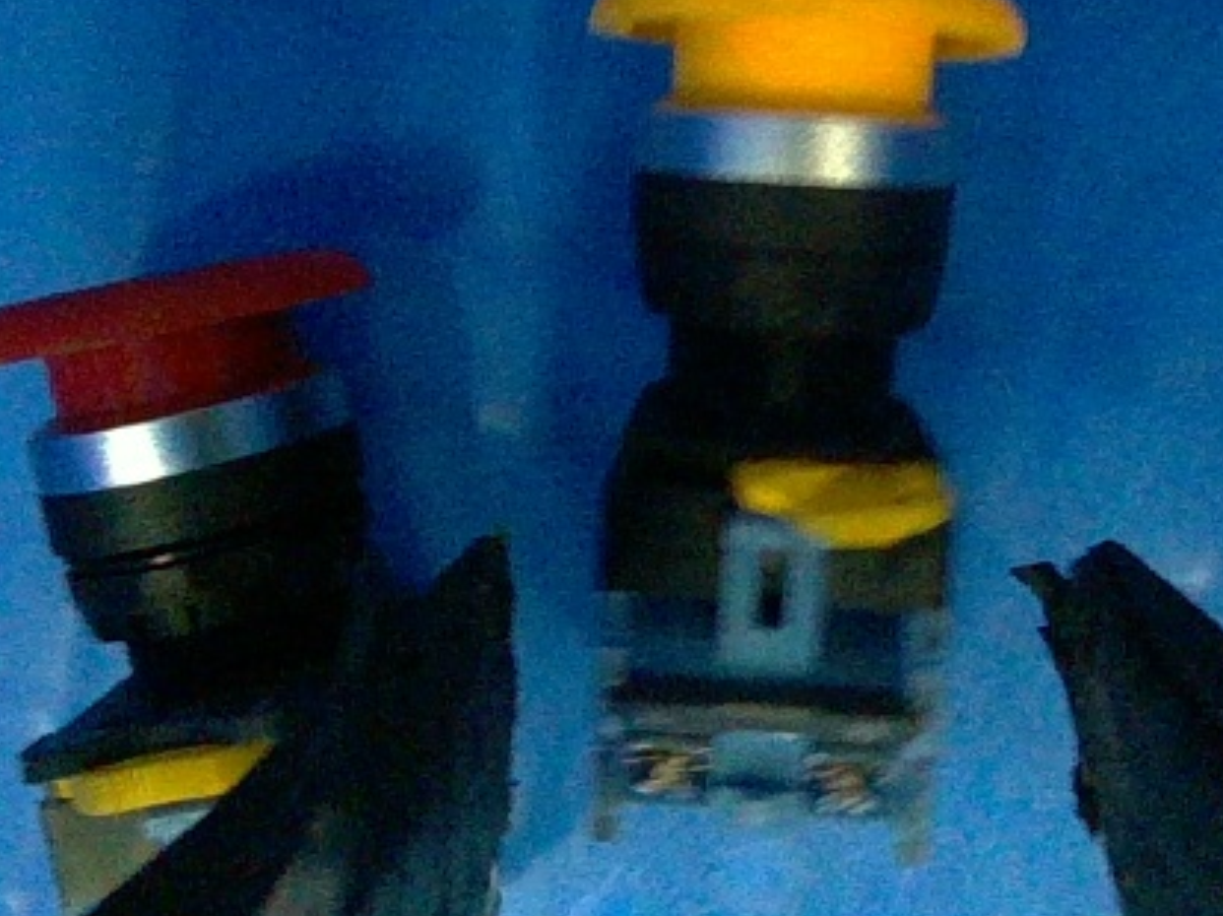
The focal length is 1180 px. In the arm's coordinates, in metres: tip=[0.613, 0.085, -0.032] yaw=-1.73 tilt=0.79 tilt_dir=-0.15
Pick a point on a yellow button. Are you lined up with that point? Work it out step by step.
Yellow button: at (775, 447)
Spot straight below the gripper: (790, 578)
Offset right in the picture ≈ -0.002 m
Offset up in the picture ≈ 0.011 m
Picture right, in the arm's axes = (cos(yaw), sin(yaw)) = (cos(-1.73), sin(-1.73)) = (-0.159, -0.987)
Picture up, in the arm's axes = (-sin(yaw), cos(yaw)) = (0.987, -0.159)
Move = offset right · picture right + offset up · picture up = -0.002 · (-0.159, -0.987) + 0.011 · (0.987, -0.159) = (0.011, 0.000) m
New position = tip + move = (0.613, 0.085) + (0.011, 0.000) = (0.624, 0.085) m
Distance to move = √(0.011² + 0.000²) = 0.011 m
Lined up (within 0.02 m)? 0.011 < 0.02, so yes
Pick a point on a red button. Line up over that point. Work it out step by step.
Red button: at (172, 447)
Spot straight below the gripper: (790, 578)
Offset right in the picture ≈ -0.057 m
Offset up in the picture ≈ 0.011 m
Picture right, in the arm's axes = (cos(yaw), sin(yaw)) = (cos(-1.73), sin(-1.73)) = (-0.159, -0.987)
Picture up, in the arm's axes = (-sin(yaw), cos(yaw)) = (0.987, -0.159)
Move = offset right · picture right + offset up · picture up = -0.057 · (-0.159, -0.987) + 0.011 · (0.987, -0.159) = (0.020, 0.055) m
New position = tip + move = (0.613, 0.085) + (0.020, 0.055) = (0.633, 0.140) m
Distance to move = √(0.020² + 0.055²) = 0.059 m
Lined up before moving (within 0.02 m)? 0.059 ≥ 0.02, so no
